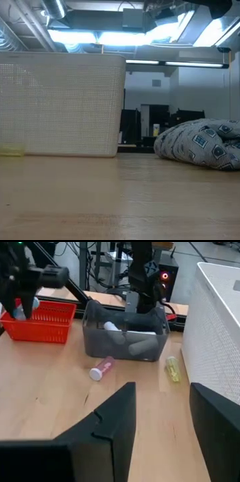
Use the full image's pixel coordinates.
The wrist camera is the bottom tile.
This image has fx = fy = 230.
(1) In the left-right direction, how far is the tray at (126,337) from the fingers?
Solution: Left by 5.1 cm.
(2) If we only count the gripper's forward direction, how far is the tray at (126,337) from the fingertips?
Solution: ~36.9 cm.
